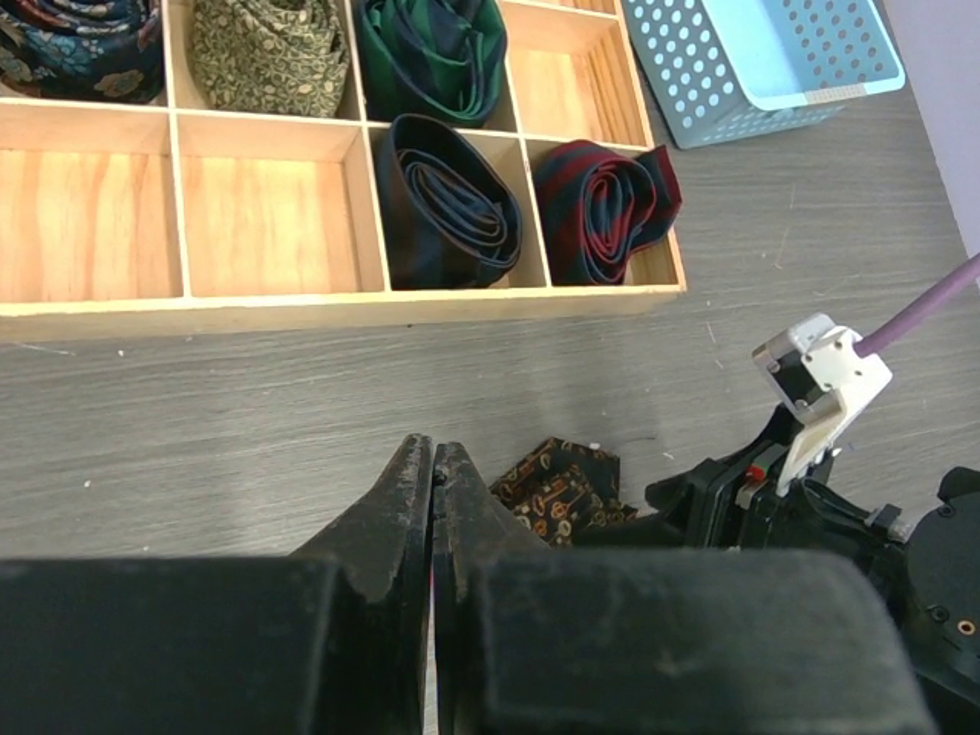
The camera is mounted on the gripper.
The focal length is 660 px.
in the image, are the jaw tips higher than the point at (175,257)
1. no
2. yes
1

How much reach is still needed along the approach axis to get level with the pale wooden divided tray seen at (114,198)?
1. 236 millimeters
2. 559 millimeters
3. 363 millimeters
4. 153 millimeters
1

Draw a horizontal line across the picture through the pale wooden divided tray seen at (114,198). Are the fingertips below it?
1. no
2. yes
2

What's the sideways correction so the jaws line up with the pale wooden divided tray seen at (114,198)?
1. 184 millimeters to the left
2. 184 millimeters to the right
1

